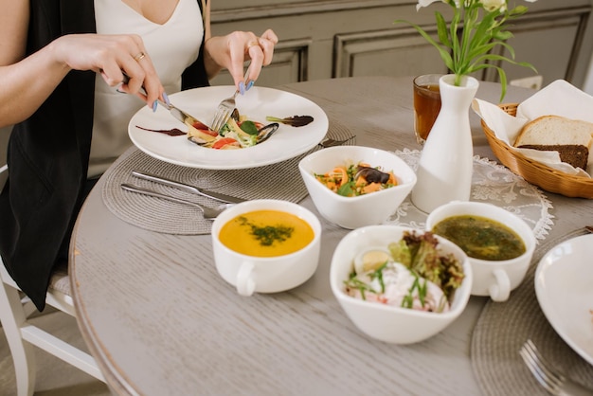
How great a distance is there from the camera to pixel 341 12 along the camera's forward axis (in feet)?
7.99

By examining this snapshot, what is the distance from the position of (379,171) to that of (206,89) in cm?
64

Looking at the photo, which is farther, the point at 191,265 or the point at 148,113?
the point at 148,113

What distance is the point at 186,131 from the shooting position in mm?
1120

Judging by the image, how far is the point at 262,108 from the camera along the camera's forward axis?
126cm

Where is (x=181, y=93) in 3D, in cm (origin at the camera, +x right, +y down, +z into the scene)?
(-30, -27, 129)

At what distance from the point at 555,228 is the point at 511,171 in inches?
8.3

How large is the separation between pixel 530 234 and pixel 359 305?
1.07ft

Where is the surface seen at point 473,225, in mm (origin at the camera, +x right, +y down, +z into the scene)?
(283, 43, 798)

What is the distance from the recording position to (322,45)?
8.11ft

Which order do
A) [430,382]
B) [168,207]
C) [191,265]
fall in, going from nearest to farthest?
[430,382], [191,265], [168,207]

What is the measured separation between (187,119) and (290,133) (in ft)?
0.79

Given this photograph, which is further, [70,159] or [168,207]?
[70,159]

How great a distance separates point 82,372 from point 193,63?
44.5 inches

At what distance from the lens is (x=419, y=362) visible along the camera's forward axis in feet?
2.08

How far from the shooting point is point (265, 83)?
247 cm

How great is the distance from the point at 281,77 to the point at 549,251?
1.89 meters

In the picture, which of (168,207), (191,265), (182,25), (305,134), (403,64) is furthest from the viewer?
(403,64)

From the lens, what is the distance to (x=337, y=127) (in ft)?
4.14

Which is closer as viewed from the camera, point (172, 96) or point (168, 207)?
point (168, 207)

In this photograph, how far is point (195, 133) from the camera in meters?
1.08

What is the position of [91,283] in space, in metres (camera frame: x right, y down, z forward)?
(-0.31, 0.13, 0.76)

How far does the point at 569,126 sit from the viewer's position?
111cm
